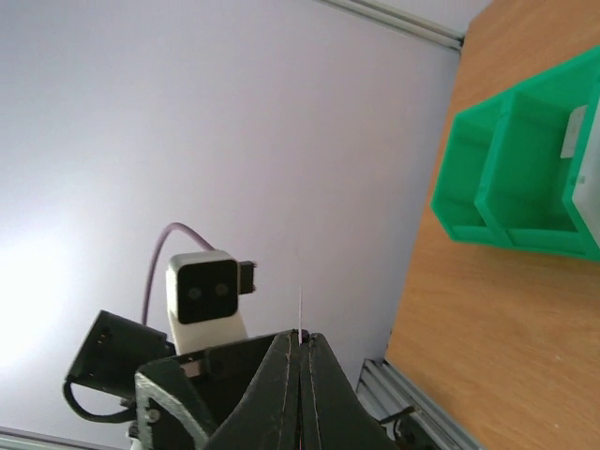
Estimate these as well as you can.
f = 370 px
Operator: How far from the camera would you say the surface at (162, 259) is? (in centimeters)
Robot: 72.9 cm
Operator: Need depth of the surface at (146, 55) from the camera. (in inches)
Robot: 28.9 in
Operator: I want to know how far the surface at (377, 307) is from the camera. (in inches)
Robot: 31.1 in
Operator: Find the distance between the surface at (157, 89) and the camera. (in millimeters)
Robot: 737 mm
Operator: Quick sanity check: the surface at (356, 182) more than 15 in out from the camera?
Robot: Yes
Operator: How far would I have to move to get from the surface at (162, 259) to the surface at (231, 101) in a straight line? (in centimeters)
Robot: 34.8 cm
